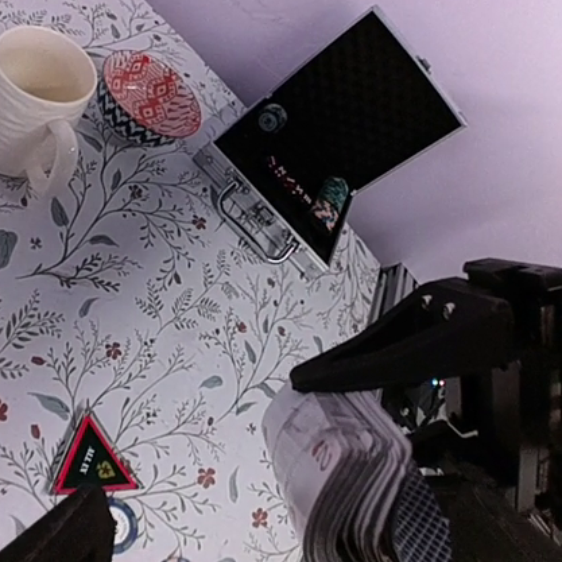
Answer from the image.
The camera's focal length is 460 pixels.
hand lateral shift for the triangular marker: 0.127 meters to the left
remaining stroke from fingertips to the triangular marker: 0.131 meters
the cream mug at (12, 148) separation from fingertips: 0.319 meters
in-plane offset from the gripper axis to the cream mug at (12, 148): 0.200 meters to the left / 0.051 meters up
